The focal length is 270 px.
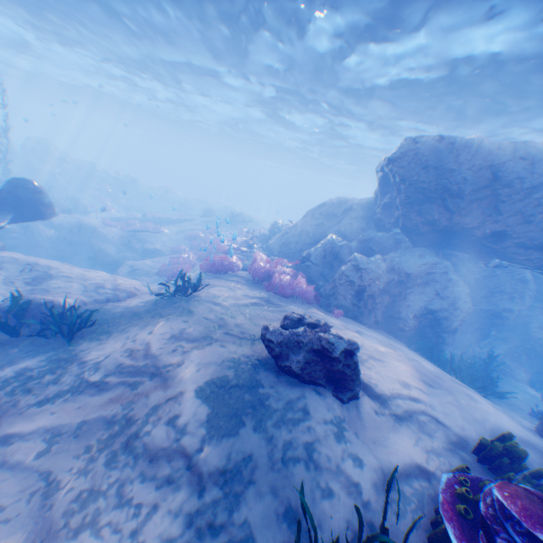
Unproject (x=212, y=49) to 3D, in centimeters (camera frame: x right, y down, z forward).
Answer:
(-350, -1318, 1612)

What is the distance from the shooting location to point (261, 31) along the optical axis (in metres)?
13.2

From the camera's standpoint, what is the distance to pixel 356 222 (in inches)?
533

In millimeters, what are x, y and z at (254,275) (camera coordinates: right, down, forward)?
(-685, 150, 10695)

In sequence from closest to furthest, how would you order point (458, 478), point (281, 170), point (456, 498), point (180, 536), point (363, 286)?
point (180, 536) → point (456, 498) → point (458, 478) → point (363, 286) → point (281, 170)

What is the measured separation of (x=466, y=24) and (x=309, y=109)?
44.2 feet

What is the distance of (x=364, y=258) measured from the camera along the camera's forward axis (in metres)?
10.2

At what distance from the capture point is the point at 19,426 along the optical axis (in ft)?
14.4

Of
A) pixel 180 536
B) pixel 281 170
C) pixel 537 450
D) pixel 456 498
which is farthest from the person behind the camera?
pixel 281 170

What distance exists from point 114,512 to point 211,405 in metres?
1.69

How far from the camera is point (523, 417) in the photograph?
8477mm

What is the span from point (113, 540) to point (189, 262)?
14.4 metres

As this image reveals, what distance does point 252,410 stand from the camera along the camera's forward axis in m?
4.49

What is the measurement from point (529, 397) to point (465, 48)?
14406 mm

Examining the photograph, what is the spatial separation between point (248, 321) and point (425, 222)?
788 centimetres

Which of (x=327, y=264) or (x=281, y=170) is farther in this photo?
(x=281, y=170)

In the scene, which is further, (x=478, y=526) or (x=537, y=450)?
(x=537, y=450)

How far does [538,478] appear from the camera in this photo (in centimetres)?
459

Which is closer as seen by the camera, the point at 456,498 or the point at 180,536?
the point at 180,536

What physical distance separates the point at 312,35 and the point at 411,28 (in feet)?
14.0

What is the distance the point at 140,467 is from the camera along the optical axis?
382 cm

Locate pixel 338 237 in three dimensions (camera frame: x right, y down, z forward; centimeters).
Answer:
(299, -154, 1220)

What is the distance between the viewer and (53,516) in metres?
3.38
